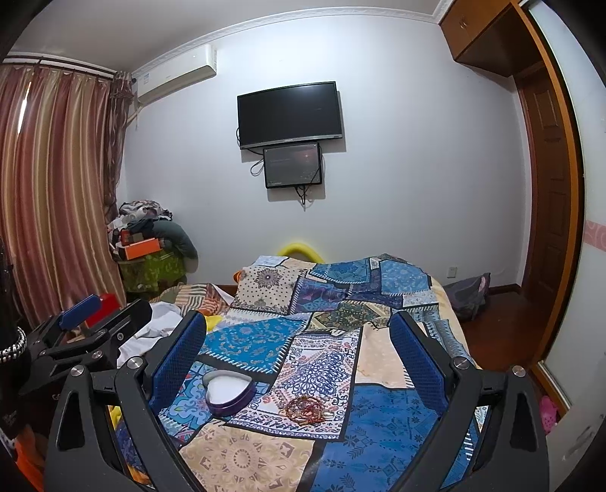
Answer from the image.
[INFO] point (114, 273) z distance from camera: 5 ft
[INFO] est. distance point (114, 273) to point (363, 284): 6 ft
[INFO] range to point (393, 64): 4 ft
